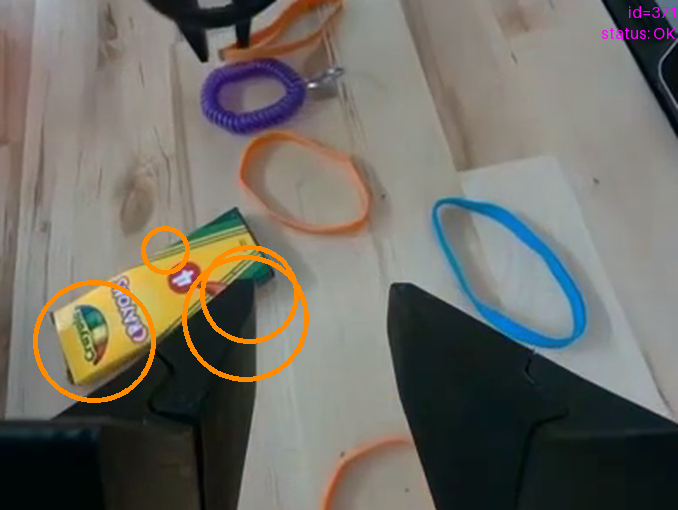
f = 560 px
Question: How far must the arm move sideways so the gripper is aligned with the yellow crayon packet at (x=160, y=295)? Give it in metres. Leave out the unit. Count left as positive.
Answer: 0.06

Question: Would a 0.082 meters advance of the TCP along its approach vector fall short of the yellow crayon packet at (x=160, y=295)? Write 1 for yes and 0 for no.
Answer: 1

